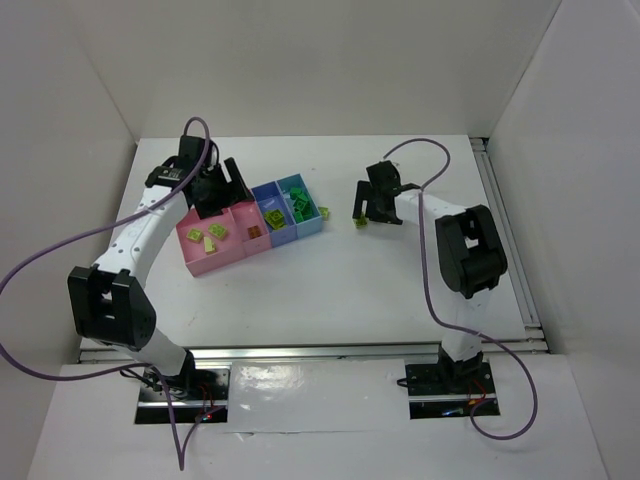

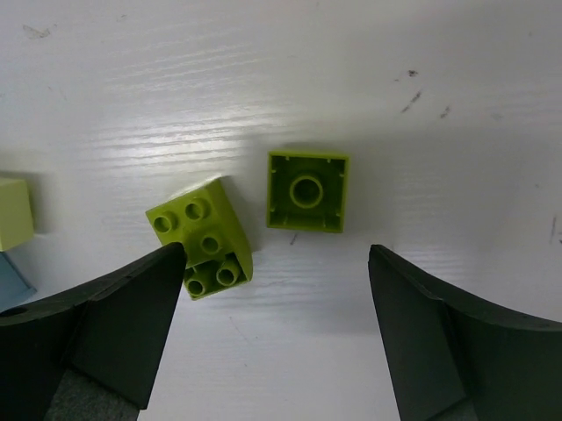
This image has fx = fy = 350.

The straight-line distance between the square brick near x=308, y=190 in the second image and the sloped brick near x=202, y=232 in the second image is 1.9 inches.
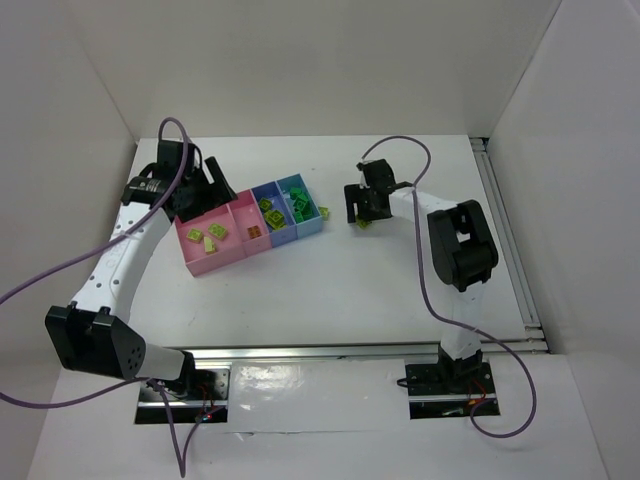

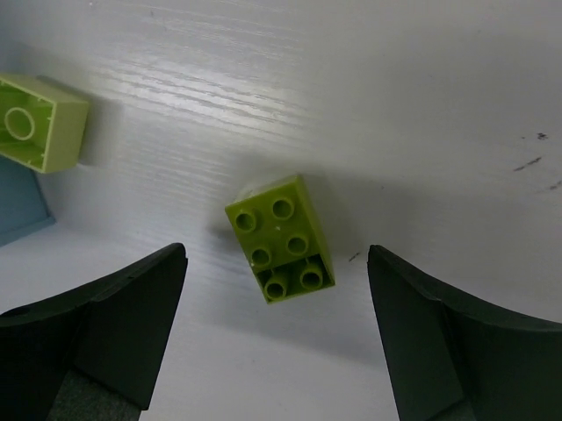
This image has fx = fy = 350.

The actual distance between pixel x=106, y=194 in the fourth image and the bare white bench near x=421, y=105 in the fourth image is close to 5.9 inches.
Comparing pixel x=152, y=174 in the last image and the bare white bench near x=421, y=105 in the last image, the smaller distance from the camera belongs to the bare white bench near x=421, y=105 in the last image.
